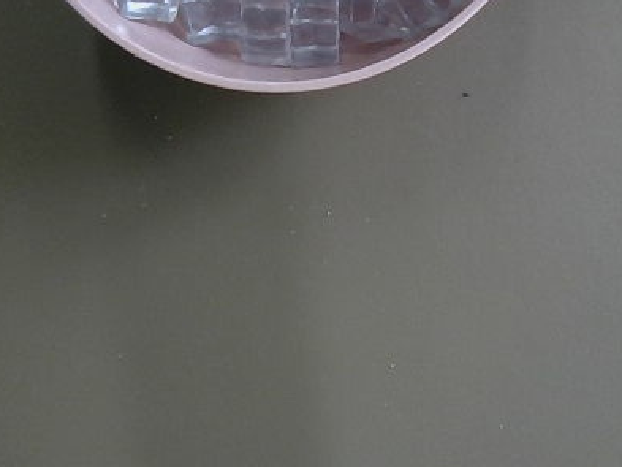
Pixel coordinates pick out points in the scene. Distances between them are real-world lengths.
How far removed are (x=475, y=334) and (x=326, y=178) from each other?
10.2 cm

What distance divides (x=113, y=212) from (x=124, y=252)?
0.065 feet

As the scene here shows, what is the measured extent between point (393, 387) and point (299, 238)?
8.4cm

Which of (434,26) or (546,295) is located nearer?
(434,26)

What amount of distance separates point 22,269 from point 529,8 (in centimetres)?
27.1

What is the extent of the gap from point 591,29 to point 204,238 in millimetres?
206

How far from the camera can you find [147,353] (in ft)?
1.19

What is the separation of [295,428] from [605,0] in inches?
9.78

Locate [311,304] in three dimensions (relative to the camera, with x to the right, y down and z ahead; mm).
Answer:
(0, 34, 352)

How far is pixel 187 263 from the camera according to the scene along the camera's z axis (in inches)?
14.05

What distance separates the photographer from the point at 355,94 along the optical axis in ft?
1.12

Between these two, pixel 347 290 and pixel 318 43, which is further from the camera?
pixel 347 290

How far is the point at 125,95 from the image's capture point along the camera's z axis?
35.3 cm

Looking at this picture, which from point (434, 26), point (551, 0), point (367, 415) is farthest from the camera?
point (367, 415)

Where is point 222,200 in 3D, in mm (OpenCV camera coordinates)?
(-42, -16, 352)

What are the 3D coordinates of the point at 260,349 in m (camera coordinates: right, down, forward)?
(-0.024, 0.055, 0.357)

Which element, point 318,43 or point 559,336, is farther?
point 559,336

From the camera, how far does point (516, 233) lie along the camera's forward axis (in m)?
0.34

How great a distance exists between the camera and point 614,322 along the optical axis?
13.26 inches

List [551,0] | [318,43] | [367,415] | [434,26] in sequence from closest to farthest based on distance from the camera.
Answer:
1. [434,26]
2. [318,43]
3. [551,0]
4. [367,415]

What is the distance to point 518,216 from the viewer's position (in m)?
0.34

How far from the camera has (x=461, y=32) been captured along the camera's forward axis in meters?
0.33

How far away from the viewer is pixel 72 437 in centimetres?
37.1
